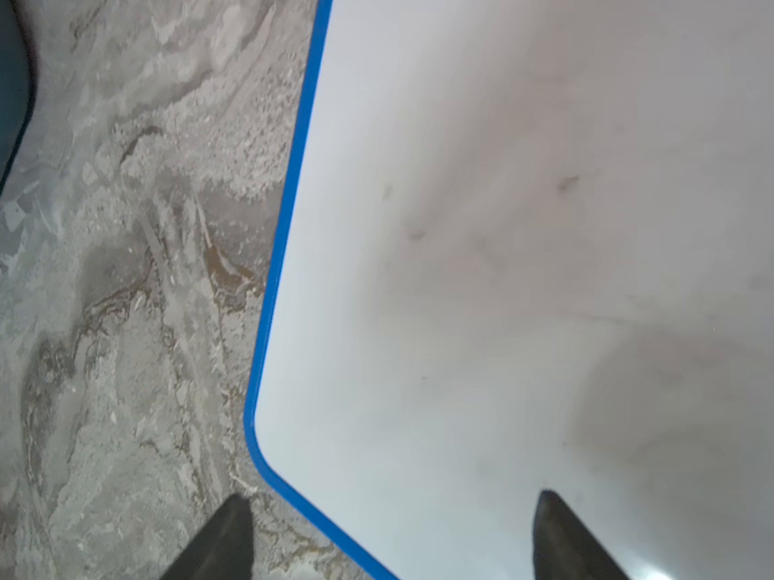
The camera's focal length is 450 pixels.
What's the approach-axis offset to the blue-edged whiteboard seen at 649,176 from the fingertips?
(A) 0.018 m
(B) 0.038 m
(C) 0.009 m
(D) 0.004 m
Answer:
(B)
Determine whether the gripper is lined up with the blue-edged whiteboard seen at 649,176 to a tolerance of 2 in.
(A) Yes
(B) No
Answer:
(B)
